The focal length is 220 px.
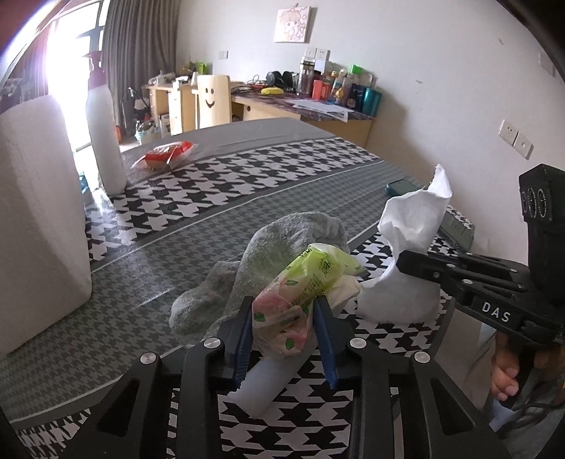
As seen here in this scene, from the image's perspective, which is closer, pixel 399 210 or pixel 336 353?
pixel 336 353

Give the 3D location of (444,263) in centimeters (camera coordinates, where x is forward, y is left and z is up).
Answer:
(12.8, -11.8, -1.3)

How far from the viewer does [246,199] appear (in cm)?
23.6

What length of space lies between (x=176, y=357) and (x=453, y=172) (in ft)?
3.720

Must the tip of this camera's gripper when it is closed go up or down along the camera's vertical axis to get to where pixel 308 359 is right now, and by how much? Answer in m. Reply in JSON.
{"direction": "down", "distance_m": 0.039}

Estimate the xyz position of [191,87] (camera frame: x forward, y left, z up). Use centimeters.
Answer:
(117.6, 68.2, 117.5)

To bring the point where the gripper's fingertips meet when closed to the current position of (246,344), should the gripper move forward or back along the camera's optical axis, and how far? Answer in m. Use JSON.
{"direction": "back", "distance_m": 0.044}

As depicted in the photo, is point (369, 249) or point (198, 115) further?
point (198, 115)

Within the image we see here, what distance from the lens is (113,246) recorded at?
0.539 feet

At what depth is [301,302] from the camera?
11.7 centimetres

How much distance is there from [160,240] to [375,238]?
0.218 meters

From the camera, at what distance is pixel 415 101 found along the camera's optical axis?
71.0 cm

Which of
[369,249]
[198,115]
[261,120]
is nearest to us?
[369,249]

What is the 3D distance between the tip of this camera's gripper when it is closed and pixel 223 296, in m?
0.044

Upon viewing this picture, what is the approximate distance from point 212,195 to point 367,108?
1.008 meters

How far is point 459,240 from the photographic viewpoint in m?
0.230

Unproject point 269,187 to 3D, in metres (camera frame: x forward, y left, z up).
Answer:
(0.259, 0.017, 0.072)

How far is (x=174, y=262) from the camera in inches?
6.49

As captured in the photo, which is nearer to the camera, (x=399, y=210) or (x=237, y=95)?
(x=399, y=210)

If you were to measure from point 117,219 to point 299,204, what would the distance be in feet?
0.691

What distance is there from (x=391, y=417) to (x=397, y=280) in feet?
0.425

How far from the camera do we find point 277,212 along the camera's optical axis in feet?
0.738

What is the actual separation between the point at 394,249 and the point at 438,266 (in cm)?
3.8

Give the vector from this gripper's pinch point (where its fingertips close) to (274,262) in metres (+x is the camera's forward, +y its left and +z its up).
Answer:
(0.030, 0.007, 0.023)

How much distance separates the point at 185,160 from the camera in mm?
287

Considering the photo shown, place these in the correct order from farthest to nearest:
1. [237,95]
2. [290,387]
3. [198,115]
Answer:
[198,115]
[237,95]
[290,387]

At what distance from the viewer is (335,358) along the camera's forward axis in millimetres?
72
